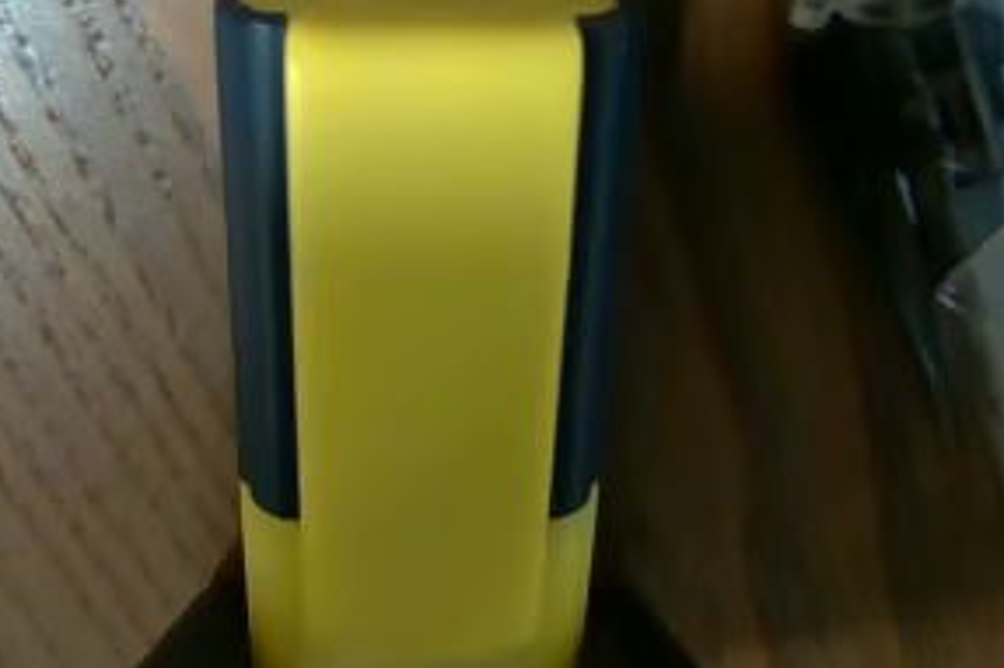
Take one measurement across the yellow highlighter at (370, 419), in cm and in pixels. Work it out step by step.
Actual size ≈ 2.3 cm
Opposite edges: (239, 419), (603, 419)
Size in the image = 603 − 239 = 364 px
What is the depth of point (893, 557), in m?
0.093
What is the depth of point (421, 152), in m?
0.063
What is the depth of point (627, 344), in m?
0.083
